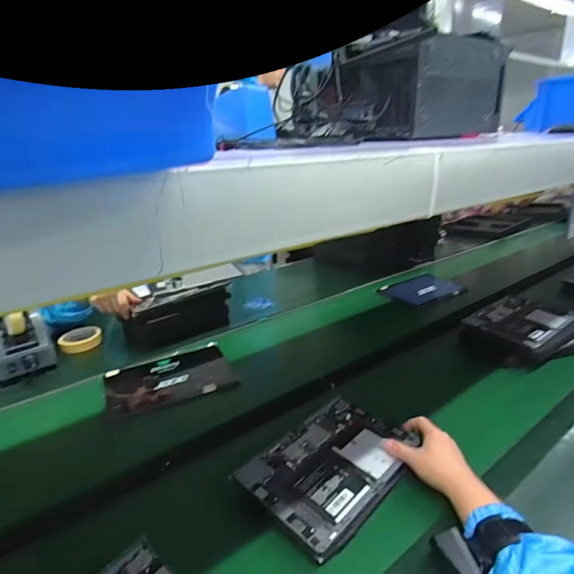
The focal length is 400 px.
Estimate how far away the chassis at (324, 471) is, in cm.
59.6
